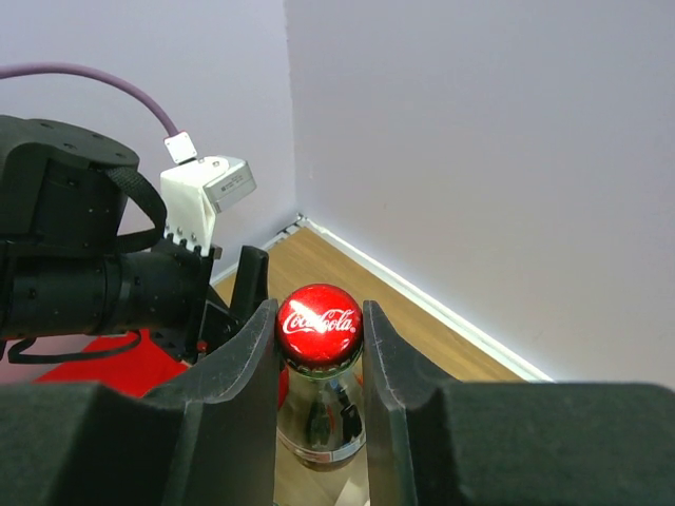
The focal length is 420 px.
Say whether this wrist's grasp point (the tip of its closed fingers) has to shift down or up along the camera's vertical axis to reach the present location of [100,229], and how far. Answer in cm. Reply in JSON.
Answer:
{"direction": "up", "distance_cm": 3.4}

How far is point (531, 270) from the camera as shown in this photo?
1.842ft

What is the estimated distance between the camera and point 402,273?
756 millimetres

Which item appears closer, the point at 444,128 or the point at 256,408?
the point at 256,408

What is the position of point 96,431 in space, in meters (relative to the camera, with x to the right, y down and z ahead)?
(-0.023, 0.017, 0.039)

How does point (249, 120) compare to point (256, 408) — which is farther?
point (249, 120)

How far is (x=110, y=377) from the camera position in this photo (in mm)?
585

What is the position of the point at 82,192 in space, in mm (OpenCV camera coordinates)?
(-134, -33, 213)

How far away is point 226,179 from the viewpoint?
288mm

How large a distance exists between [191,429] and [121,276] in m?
0.239

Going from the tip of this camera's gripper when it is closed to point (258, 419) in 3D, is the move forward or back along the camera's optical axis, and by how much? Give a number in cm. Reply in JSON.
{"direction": "back", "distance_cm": 5.6}

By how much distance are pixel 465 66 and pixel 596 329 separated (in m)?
0.373

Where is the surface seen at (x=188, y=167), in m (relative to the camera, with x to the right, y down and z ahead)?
(-0.108, -0.063, 0.293)

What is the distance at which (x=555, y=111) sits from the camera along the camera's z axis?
0.430 meters

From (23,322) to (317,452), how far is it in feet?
0.585

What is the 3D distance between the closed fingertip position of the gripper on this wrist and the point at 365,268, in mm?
630

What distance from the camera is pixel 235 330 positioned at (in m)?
0.292

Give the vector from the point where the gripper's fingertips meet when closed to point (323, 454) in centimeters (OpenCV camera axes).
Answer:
(0.0, 5.6, 0.7)

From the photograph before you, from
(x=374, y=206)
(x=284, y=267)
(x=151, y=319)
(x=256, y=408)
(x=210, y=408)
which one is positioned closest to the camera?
(x=210, y=408)

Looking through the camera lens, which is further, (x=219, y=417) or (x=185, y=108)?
(x=185, y=108)

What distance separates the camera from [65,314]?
0.773 ft

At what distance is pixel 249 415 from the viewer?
8.4 centimetres

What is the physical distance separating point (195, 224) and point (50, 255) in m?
0.093

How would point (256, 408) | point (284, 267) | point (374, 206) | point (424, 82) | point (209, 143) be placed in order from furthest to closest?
1. point (284, 267)
2. point (374, 206)
3. point (209, 143)
4. point (424, 82)
5. point (256, 408)

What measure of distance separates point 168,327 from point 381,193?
455mm

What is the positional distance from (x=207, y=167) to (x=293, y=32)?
1.395ft

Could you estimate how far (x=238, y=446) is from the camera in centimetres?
7.6
